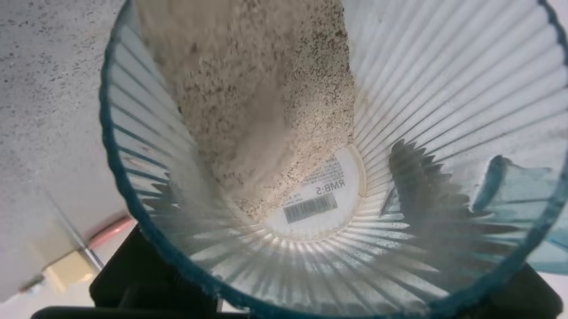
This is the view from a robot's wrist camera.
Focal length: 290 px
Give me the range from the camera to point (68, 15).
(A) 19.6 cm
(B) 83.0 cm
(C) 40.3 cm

A

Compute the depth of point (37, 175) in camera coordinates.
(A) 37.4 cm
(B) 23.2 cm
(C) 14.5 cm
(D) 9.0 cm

A

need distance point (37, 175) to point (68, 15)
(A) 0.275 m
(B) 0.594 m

A

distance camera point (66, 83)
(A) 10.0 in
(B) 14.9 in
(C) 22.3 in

A

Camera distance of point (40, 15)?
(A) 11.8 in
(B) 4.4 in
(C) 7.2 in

C

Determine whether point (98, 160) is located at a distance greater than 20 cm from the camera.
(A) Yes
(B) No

A

